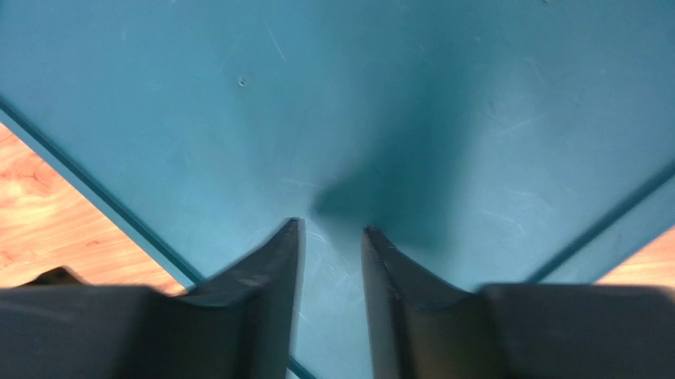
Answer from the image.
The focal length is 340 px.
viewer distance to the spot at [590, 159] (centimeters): 12
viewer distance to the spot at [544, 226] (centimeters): 13
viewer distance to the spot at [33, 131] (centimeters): 20
